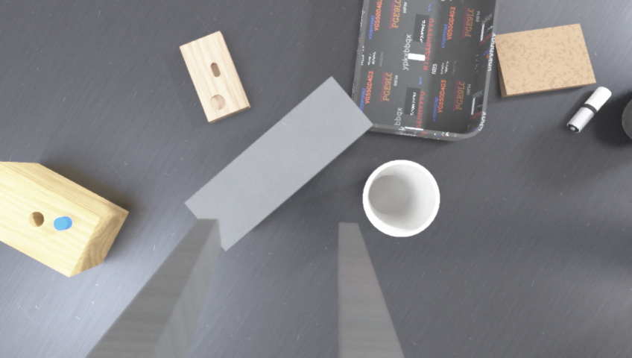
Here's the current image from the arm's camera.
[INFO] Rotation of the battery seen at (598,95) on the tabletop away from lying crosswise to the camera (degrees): 50
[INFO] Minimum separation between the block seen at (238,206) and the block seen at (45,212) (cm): 9.6
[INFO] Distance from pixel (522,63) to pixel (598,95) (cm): 8.2
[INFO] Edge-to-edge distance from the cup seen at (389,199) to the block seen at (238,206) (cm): 3.2
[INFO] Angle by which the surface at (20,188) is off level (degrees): 0
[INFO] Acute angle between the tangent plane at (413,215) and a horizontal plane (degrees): 83
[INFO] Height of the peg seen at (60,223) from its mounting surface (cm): 0.9
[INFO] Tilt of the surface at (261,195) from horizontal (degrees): 0
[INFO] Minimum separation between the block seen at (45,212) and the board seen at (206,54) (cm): 12.8
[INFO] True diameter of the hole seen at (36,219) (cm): 1.5
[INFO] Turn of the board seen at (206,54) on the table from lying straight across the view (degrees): 69
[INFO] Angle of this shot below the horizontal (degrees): 89
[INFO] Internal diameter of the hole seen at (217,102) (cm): 1.6
